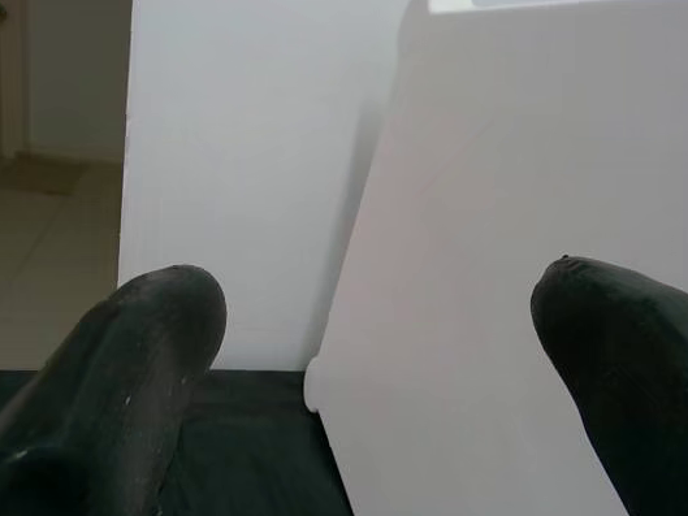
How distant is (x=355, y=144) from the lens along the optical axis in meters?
0.482

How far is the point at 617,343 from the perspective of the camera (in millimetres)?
78

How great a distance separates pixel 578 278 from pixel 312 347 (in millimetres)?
474

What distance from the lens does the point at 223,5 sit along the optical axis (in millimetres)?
421

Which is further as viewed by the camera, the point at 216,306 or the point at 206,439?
the point at 206,439

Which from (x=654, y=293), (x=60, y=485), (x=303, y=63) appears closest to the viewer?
(x=60, y=485)

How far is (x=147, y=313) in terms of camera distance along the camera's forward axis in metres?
0.075

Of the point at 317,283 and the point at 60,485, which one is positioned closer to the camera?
the point at 60,485

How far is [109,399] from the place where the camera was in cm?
6.1

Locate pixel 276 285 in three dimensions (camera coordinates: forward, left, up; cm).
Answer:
(50.7, 6.5, -2.6)

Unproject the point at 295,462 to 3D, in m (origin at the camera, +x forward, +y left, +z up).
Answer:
(0.450, 0.041, -0.174)

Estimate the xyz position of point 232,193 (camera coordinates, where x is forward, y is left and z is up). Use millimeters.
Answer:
(478, 101, 59)

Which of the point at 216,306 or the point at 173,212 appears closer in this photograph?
the point at 216,306

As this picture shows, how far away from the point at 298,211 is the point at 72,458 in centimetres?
44.5

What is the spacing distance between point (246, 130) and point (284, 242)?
107 mm

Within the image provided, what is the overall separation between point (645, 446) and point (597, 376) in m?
0.014

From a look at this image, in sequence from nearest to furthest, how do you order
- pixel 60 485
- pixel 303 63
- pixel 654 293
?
pixel 60 485, pixel 654 293, pixel 303 63

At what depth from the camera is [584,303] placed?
8.7 cm

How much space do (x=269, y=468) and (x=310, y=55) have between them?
0.349 metres

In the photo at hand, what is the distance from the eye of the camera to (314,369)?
1.775 ft

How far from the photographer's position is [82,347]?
0.217 ft

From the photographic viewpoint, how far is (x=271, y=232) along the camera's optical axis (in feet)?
1.621
